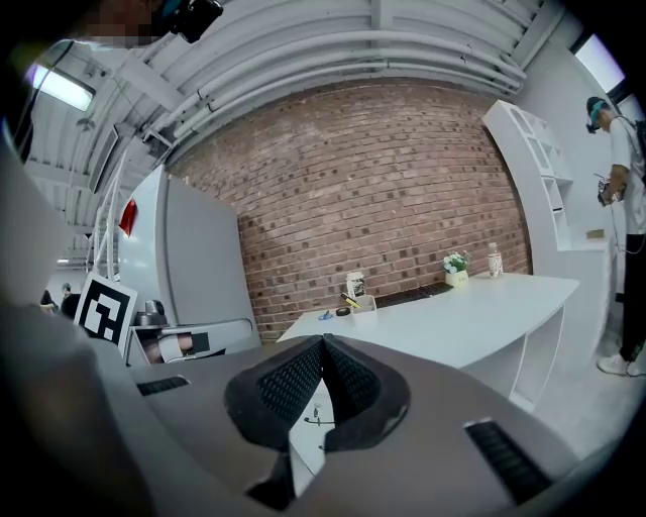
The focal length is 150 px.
* **camera proximity the point at (393,336) vs the point at (301,137):** the point at (393,336)
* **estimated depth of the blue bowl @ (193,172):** not in frame
* **the box @ (362,300) camera depth:** 0.628 meters
